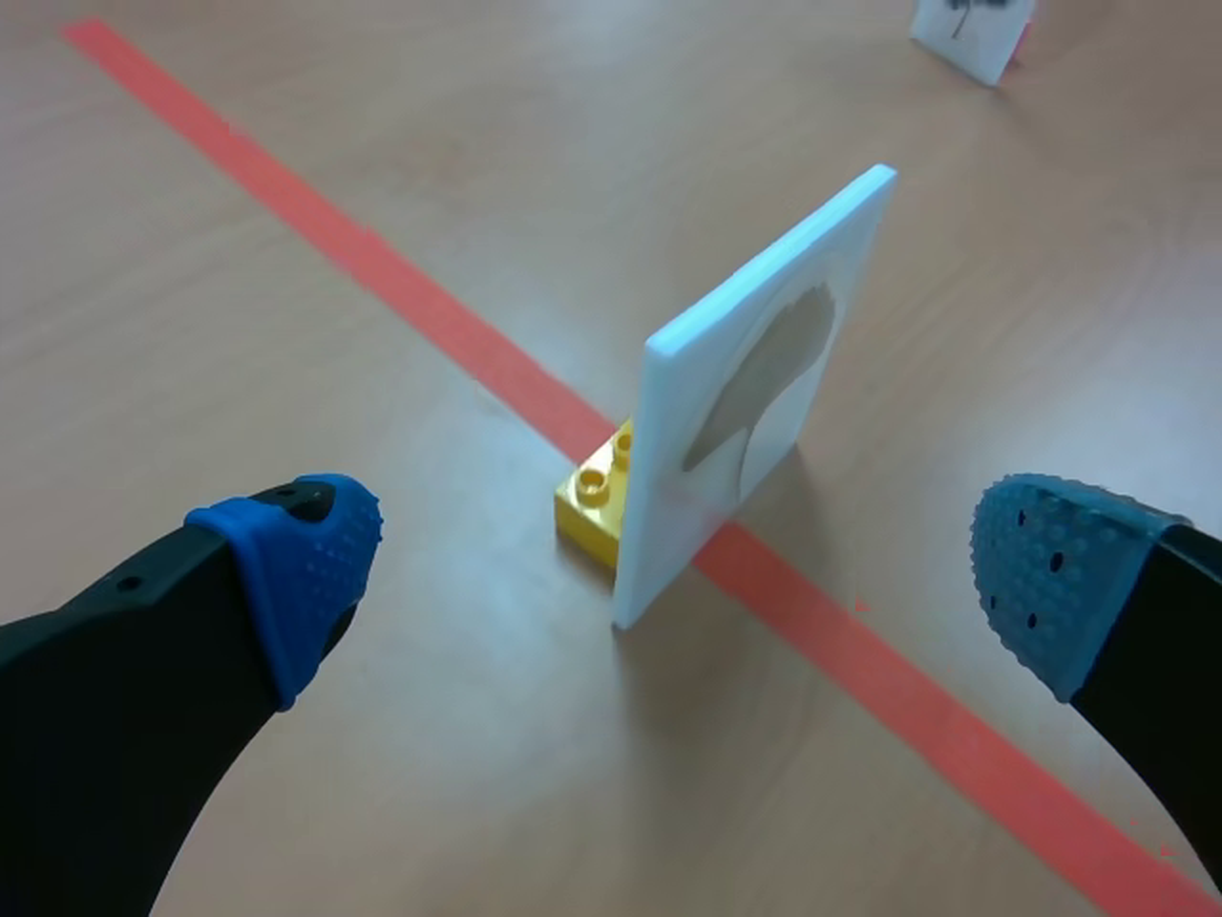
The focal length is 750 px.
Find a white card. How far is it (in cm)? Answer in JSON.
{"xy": [978, 37], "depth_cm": 36.6}
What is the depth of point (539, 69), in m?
0.347
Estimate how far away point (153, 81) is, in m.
0.325
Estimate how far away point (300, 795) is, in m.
0.176
